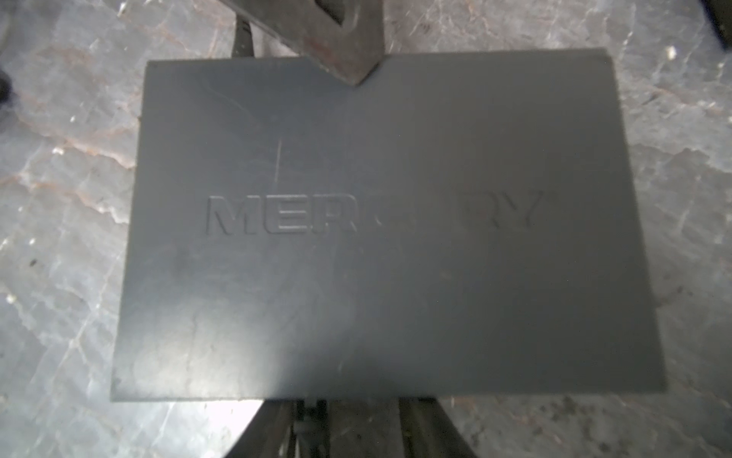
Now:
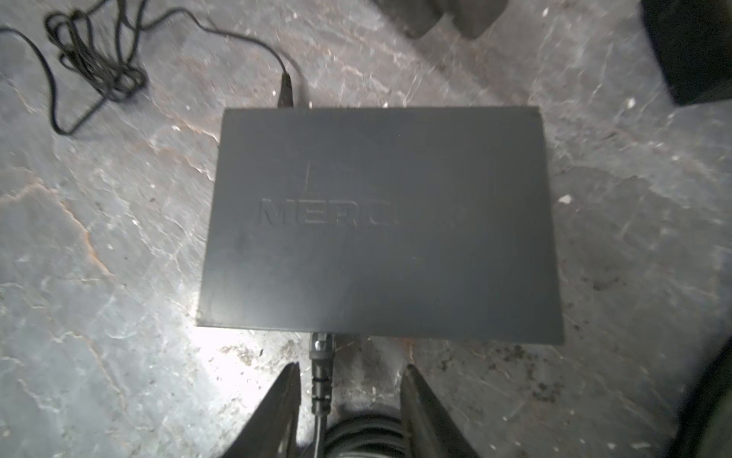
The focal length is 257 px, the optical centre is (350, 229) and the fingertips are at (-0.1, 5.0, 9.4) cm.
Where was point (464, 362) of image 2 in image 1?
[501, 431]
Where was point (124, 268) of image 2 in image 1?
[1, 371]
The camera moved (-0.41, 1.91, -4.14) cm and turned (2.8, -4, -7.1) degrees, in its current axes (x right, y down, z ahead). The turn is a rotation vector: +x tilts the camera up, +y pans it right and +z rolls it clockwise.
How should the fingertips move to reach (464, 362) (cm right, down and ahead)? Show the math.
Same point in image 1: (501, 431)
Lens distortion: small
With the camera's turn undone = (501, 431) rotated by (-2.8, 4, 7.1) degrees = (504, 482)
Disparity in y = 482 − 362 = 120 px
Pixels from centre = 482 − 229 = 253 px
Depth = (focal length × move down − pixels from centre × move ahead) / disparity = (257 × 1.91 − 253 × (-4.14)) / 120 = (490.87 − (-1047.42)) / 120 = 1538.29 / 120 = 12.8 cm
Right of the camera ≈ 5.7 cm
Down from the camera ≈ 6.2 cm
Offset = (right, down, depth) − fingertips = (5.7, 6.2, 12.8) − (-0.1, 5.0, 9.4) = (5.8, 1.2, 3.4) cm
If I closed now, would that point be between the fingertips? no
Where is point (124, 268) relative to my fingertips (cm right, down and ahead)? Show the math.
Same point in image 1: (1, 371)
Lens distortion: small
With the camera's turn undone = (1, 371) rotated by (-2.8, 4, 7.1) degrees = (27, 334)
Disparity in x = 27 − 124 = -97 px
Pixels from centre = 27 − 350 = -323 px
Depth = (focal length × move right − pixels from centre × move ahead) / disparity = (257 × (-0.41) − (-323) × (-4.14)) / (-97) = (-105.37 − 1337.22) / (-97) = -1442.59 / (-97) = 14.9 cm
Right of the camera = (x − centre x) × depth / focal length = (124 − 350) × 14.9 / 257 = -13.1 cm
Down from the camera = (y − centre y) × depth / focal length = (268 − 229) × 14.9 / 257 = 2.3 cm
Offset = (right, down, depth) − fingertips = (-13.1, 2.3, 14.9) − (-0.1, 5.0, 9.4) = (-13.0, -2.7, 5.5) cm
If I closed now, would that point be between the fingertips? no
